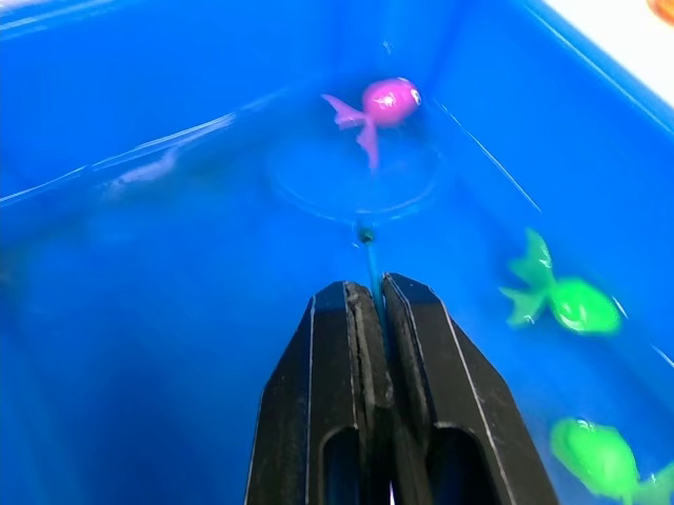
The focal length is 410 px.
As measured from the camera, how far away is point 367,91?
0.162 metres

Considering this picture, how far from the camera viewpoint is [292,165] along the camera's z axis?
0.511 feet

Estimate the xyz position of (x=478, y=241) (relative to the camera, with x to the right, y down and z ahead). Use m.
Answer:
(0.051, -0.003, 0.149)

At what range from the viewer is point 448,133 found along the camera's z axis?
0.161m

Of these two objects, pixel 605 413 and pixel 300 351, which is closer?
pixel 300 351

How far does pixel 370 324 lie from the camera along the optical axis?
0.075 m

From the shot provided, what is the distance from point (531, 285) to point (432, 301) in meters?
0.082

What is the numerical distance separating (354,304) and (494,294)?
8.0 cm

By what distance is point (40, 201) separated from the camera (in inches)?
5.39

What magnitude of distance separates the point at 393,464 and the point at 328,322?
0.081 ft

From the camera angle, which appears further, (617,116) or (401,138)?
(401,138)

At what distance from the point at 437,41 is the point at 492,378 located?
12.8 cm

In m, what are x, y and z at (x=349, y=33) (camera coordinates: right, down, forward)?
(0.004, -0.081, 0.152)

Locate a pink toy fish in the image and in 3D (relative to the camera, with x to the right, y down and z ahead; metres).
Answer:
(379, 106), at (0.016, -0.055, 0.157)

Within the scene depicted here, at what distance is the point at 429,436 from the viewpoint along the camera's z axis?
0.186 ft

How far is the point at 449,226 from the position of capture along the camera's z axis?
151mm

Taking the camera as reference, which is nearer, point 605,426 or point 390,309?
point 390,309

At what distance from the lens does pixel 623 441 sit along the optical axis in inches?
4.53

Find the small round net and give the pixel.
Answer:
(358, 179)
